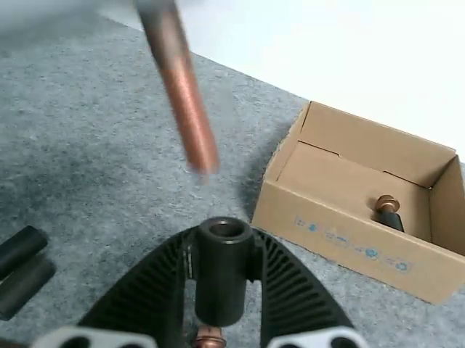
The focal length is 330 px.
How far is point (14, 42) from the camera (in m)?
0.43
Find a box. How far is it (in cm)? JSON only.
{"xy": [338, 159], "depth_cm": 35.5}
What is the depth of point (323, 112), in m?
0.34
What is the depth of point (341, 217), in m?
0.23
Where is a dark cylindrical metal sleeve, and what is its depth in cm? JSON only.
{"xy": [223, 238], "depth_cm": 11.1}
